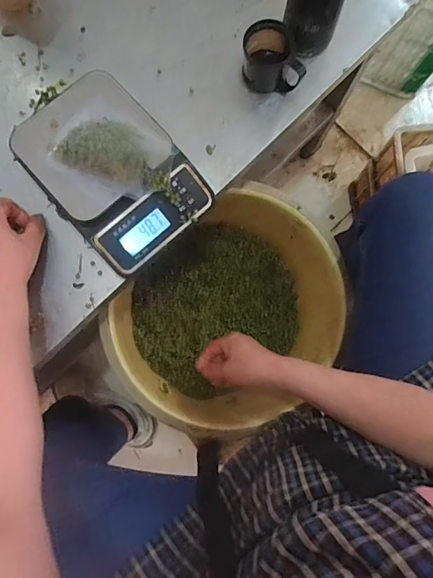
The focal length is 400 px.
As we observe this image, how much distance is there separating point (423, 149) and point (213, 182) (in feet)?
1.335

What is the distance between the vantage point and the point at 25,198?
1.668ft

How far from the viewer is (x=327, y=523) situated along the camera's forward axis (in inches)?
10.64

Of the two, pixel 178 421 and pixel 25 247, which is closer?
pixel 25 247

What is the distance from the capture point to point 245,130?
520 millimetres

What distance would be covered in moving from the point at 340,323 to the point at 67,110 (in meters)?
0.475

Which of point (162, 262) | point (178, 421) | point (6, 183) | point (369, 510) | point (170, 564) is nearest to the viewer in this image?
point (369, 510)

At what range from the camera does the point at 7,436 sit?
0.324 meters

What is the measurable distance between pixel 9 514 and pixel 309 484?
25.2 centimetres

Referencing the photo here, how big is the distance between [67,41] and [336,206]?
27.50 inches

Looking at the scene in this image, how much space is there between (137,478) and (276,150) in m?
0.598

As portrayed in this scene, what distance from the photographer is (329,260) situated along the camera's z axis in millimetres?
618

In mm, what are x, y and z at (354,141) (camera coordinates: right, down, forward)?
(356, -381, 1029)

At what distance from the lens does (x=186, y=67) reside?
539 mm

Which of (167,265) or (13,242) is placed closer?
(13,242)

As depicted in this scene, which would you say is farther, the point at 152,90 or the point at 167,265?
the point at 167,265

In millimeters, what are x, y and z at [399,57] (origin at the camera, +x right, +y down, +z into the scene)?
(438, -552, 951)

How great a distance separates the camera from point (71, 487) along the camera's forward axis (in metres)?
0.459

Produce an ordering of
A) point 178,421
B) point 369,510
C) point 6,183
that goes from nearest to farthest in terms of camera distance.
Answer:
point 369,510 → point 6,183 → point 178,421

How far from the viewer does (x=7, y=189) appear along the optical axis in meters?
0.508

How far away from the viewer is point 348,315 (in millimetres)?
609

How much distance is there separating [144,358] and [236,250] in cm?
24.3

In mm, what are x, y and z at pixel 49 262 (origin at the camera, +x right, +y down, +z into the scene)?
(-207, -33, 493)
